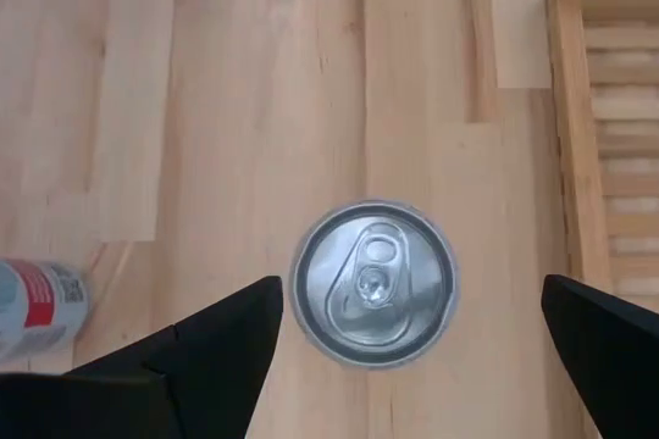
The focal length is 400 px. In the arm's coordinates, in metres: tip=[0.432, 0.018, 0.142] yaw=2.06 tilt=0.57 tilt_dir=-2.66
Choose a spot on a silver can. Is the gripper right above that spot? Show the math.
Silver can: at (374, 272)
Spot straight below the gripper: (410, 293)
Gap right in the image ≈ -0.012 m
Gap up in the image ≈ 0.007 m
Image right, in the arm's axes = (cos(yaw), sin(yaw)) = (cos(2.06), sin(2.06)) = (-0.470, 0.883)
Image up, in the arm's axes = (-sin(yaw), cos(yaw)) = (-0.883, -0.470)
Move = gap right × image right + gap up × image up = -0.012 × (-0.470, 0.883) + 0.007 × (-0.883, -0.470) = (-0.001, -0.014) m
Target = tip + move = (0.432, 0.018) + (-0.001, -0.014) = (0.431, 0.004) m
Distance to move = √((-0.001)² + (-0.014)²) = 0.014 m
Lined up (within 0.02 m)? 0.014 < 0.02, so yes
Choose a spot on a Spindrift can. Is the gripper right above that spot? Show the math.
Spindrift can: at (39, 293)
Spot straight below the gripper: (410, 293)
Gap right in the image ≈ -0.195 m
Gap up in the image ≈ 0.002 m
Image right, in the arm's axes = (cos(yaw), sin(yaw)) = (cos(2.06), sin(2.06)) = (-0.470, 0.883)
Image up, in the arm's axes = (-sin(yaw), cos(yaw)) = (-0.883, -0.470)
Move = gap right × image right + gap up × image up = -0.195 × (-0.470, 0.883) + 0.002 × (-0.883, -0.470) = (0.090, -0.173) m
Target = tip + move = (0.432, 0.018) + (0.090, -0.173) = (0.522, -0.155) m
Distance to move = √(0.090² + (-0.173)²) = 0.195 m
Lined up (within 0.02 m)? 0.195 ≥ 0.02, so no
